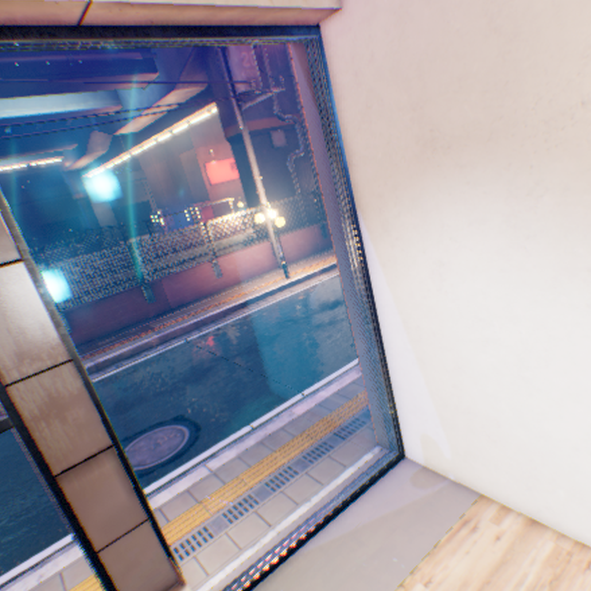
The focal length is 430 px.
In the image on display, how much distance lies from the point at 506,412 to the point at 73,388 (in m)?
3.08

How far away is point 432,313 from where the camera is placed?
3595mm

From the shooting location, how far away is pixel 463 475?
3.99 meters

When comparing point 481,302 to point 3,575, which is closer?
point 481,302

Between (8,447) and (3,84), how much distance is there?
13.2m

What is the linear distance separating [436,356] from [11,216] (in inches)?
126

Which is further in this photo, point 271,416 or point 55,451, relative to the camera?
point 271,416

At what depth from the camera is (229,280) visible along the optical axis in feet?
48.2

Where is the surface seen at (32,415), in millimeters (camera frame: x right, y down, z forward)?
(-1351, 634, 2382)

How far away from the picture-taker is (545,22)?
2.24 m

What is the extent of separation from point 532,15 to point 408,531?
3.94m

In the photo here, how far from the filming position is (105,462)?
8.51 feet

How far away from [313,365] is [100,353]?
6.24 meters

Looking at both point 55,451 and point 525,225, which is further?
point 525,225

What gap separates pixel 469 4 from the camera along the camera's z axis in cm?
254

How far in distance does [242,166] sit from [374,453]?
14527 millimetres

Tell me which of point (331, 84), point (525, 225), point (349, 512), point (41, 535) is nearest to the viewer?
point (525, 225)

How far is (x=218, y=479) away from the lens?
521 centimetres

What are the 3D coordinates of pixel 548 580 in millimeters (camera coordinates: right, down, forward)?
(1906, 2152, 2941)

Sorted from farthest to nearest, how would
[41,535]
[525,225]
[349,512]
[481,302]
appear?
[41,535] → [349,512] → [481,302] → [525,225]

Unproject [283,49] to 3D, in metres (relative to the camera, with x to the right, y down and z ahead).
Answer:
(-0.34, -9.13, 16.74)

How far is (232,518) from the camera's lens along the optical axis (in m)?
4.52

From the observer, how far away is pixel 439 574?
3.26 meters
